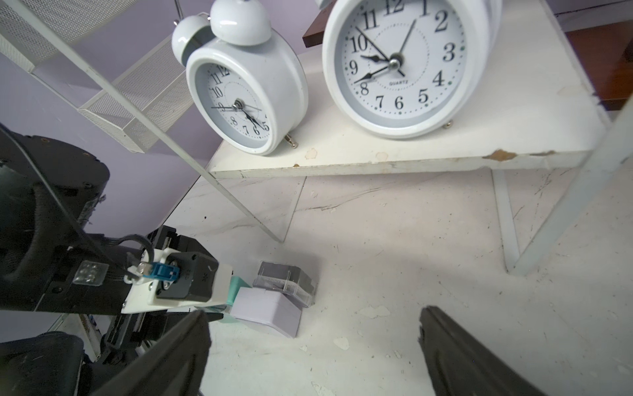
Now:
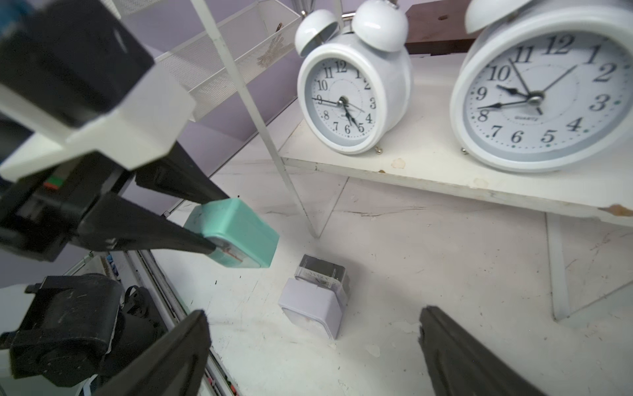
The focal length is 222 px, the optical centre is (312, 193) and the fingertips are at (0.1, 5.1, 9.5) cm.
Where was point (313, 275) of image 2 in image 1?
[271, 281]
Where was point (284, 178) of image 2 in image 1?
[222, 192]
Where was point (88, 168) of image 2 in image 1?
out of view
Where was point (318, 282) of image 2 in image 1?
[275, 287]
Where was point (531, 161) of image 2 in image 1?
[415, 124]
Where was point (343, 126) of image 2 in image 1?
[251, 128]
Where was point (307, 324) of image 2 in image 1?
[268, 331]
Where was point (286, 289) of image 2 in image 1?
[238, 300]
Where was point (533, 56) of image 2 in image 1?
[378, 19]
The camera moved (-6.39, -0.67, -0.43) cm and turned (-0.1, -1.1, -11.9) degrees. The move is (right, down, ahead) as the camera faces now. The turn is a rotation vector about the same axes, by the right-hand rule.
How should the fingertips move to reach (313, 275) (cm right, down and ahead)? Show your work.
Match in image 1: (271, 281)
Lens distortion: small
Corrected for the turn = (271, 281) rotated by (0.1, 1.1, 11.9) degrees = (258, 270)
Disparity in x = 258 - 313 = -55 px
Pixels from centre = 258 - 312 = -54 px
Depth = (focal length · move right - pixels from centre · move ahead) / disparity = (222 · (-6.39) - (-54) · (-0.43)) / (-55) = (-1418.58 - 23.22) / (-55) = -1441.8 / (-55) = 26.2 cm
Right of the camera ≈ 0.1 cm
Down from the camera ≈ 9.0 cm
Offset = (right, down, depth) - fingertips = (0.1, 9.0, 26.2) - (0.1, 5.1, 9.5) = (0.0, 3.9, 16.7) cm
Would closing now pinch that exact spot? no
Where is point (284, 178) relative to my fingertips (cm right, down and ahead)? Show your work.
Match in image 1: (222, 192)
Lens distortion: small
Corrected for the turn = (222, 192) rotated by (0.1, 1.1, 11.9) degrees = (229, 174)
Disparity in x = 229 - 284 = -55 px
Pixels from centre = 229 - 312 = -83 px
Depth = (focal length · move right - pixels from centre · move ahead) / disparity = (222 · (-6.39) - (-83) · (-0.43)) / (-55) = (-1418.58 - 35.69) / (-55) = -1454.27 / (-55) = 26.4 cm
Right of the camera = (x - centre x) · depth / focal length = (284 - 312) · 26.4 / 222 = -3.3 cm
Down from the camera = (y - centre y) · depth / focal length = (178 - 193) · 26.4 / 222 = -1.8 cm
Offset = (right, down, depth) - fingertips = (-3.3, -1.8, 26.4) - (0.1, 5.1, 9.5) = (-3.4, -6.9, 16.9) cm
Would closing now pinch that exact spot? no
